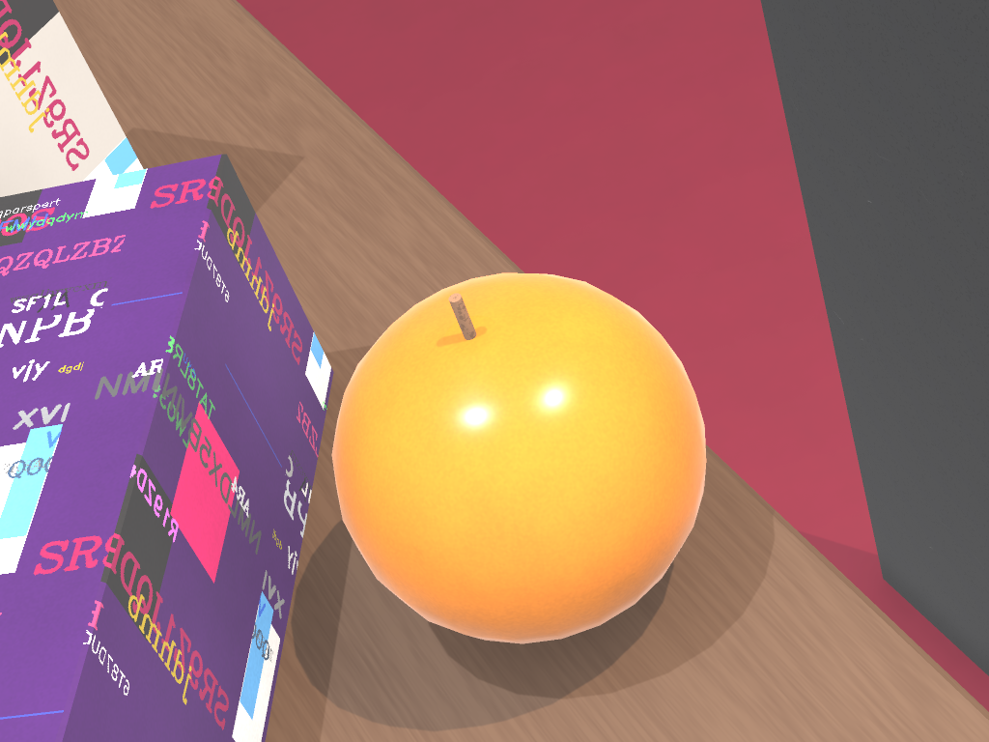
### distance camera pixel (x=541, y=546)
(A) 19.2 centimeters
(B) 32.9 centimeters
B

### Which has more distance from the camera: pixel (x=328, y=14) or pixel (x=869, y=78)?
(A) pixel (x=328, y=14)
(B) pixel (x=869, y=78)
A

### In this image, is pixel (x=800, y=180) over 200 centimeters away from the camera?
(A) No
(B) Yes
A

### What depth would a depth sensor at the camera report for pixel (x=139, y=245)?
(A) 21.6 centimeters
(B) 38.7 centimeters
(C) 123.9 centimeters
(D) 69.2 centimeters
B

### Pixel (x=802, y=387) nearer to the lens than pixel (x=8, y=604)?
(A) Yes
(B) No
B

